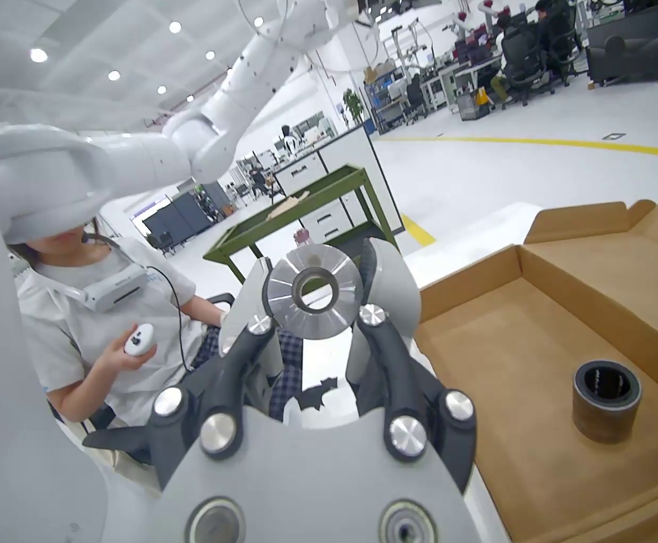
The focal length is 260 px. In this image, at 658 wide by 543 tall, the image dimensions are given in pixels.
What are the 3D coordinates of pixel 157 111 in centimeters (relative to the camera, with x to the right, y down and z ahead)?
(-401.6, -372.9, 545.9)

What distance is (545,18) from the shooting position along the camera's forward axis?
2.701 m

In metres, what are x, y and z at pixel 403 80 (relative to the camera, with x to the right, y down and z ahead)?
(1.596, -4.116, 5.199)

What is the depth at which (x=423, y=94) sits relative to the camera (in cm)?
519.4

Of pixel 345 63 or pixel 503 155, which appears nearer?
pixel 503 155

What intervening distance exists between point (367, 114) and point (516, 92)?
10.694ft

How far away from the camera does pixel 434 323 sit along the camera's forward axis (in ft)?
1.459

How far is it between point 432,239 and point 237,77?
5.202ft

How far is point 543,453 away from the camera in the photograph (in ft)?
0.814

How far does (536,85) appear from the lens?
319.5cm

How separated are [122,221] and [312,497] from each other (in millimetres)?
7073

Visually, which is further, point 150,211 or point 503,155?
point 150,211

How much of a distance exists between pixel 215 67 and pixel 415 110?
4.541 meters

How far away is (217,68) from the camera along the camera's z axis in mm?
5184

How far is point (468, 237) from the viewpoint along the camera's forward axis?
582 mm

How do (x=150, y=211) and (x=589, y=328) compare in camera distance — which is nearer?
(x=589, y=328)

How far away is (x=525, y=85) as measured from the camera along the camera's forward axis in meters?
3.174

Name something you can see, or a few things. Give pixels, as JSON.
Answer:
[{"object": "dark cylindrical sleeve", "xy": [606, 400]}]
